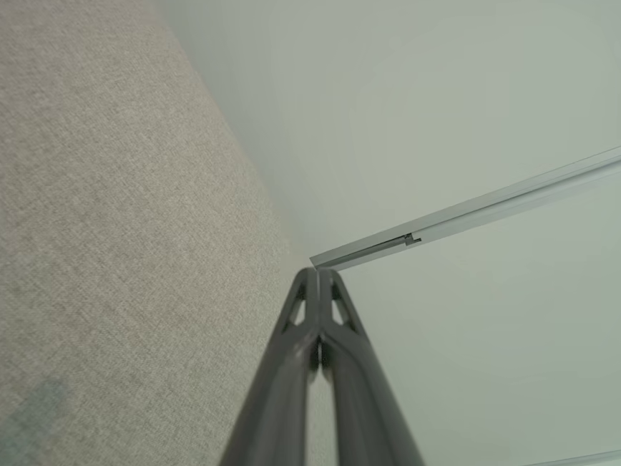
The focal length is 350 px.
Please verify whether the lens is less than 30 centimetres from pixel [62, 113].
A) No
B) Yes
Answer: B)
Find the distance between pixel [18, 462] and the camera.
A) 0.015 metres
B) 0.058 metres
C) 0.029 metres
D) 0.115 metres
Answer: D)
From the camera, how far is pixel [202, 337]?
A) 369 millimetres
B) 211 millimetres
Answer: B)
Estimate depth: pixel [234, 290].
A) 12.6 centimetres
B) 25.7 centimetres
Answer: B)
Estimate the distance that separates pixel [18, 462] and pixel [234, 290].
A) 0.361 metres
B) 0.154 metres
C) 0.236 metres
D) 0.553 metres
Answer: B)
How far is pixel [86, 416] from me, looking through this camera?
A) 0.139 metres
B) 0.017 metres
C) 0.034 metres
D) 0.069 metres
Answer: A)
